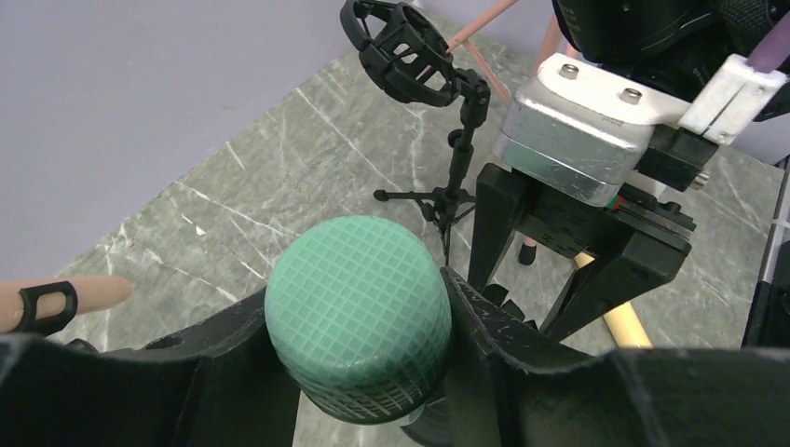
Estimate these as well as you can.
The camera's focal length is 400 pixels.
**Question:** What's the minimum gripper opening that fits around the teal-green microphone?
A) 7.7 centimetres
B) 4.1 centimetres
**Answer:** B)

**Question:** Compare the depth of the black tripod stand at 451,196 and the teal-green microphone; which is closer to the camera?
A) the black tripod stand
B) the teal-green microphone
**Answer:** B)

